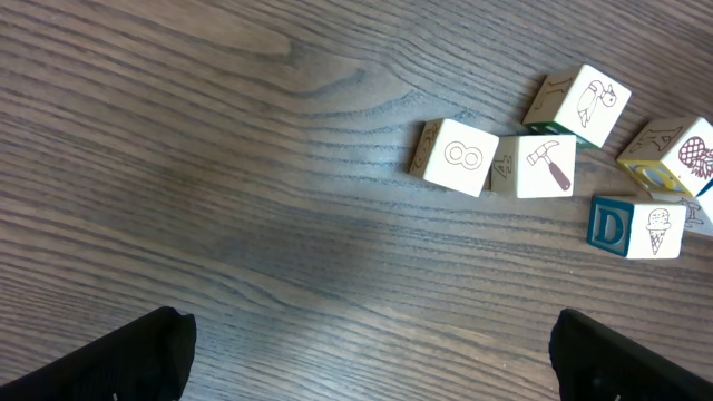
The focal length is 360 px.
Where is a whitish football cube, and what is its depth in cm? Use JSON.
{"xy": [457, 146], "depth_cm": 17.0}
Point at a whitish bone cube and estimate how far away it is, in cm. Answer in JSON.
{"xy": [635, 224], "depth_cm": 18.8}
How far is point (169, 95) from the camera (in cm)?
18.1
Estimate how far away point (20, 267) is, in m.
0.18
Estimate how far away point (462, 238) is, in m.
0.21
